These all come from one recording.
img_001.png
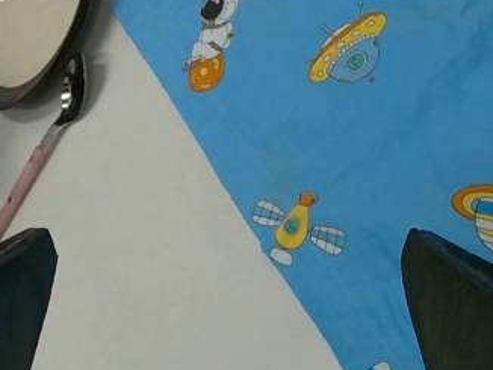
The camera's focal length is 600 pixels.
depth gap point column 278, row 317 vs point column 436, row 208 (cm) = 4.7
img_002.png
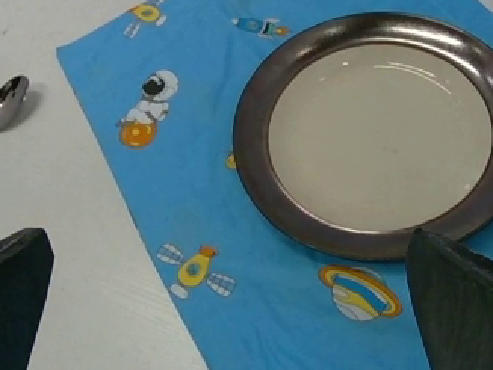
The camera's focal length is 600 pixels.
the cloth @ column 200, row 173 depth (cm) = 49.9
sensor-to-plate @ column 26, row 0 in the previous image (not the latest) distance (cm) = 62.2
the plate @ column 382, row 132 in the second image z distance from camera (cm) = 47.5
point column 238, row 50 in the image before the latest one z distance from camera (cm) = 41.5
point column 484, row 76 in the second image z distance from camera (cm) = 46.5
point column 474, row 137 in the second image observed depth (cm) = 45.6
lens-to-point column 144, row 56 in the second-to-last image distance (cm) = 47.8
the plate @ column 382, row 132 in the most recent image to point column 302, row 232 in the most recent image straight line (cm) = 10.8
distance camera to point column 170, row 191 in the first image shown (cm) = 42.7
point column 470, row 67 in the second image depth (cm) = 47.2
